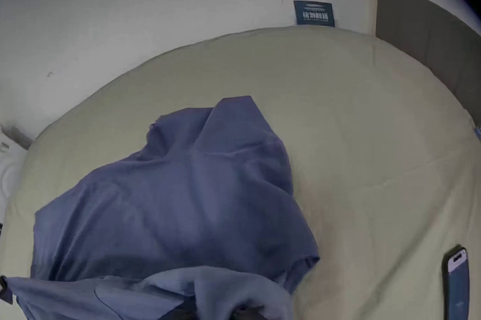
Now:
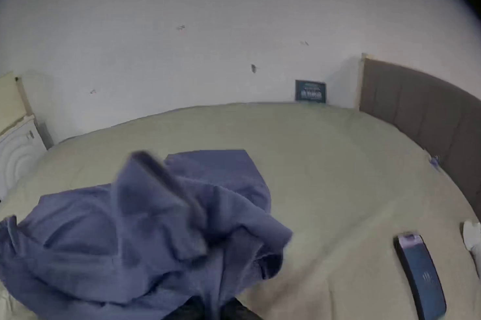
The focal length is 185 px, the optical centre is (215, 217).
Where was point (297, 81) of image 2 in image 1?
[296, 2]
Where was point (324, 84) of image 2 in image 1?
[329, 5]
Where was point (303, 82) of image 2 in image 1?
[304, 3]
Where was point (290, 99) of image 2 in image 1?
[290, 22]
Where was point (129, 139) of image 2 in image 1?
[102, 117]
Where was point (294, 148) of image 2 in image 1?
[325, 103]
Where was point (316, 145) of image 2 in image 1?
[352, 97]
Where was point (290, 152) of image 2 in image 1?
[322, 112]
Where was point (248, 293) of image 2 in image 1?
out of view
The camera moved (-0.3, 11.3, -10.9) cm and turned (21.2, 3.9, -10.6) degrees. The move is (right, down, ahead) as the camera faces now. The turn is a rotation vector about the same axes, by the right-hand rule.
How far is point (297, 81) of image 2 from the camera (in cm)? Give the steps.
In image 1: (296, 2)
Lens distortion: too large to triangulate
Estimated depth: about 75.1 cm
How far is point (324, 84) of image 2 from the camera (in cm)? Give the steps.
In image 1: (329, 5)
Lens distortion: too large to triangulate
Estimated depth: about 72.4 cm
